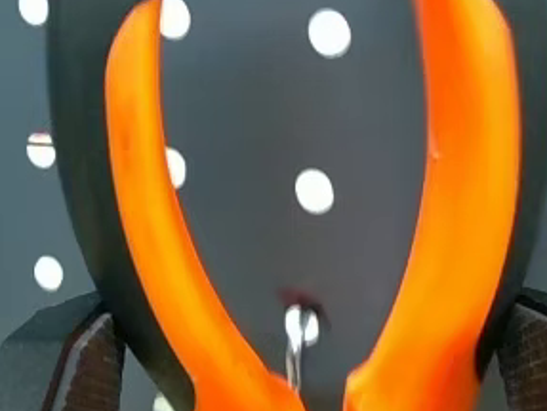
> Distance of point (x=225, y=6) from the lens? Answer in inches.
About 4.7 inches
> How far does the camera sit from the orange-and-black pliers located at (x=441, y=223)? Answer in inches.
About 3.4 inches
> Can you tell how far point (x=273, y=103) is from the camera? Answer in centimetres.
About 12.0 centimetres
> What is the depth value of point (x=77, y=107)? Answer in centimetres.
About 7.7 centimetres
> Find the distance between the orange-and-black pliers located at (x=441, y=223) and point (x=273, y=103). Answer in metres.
About 0.043 metres
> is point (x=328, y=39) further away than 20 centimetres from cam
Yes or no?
No
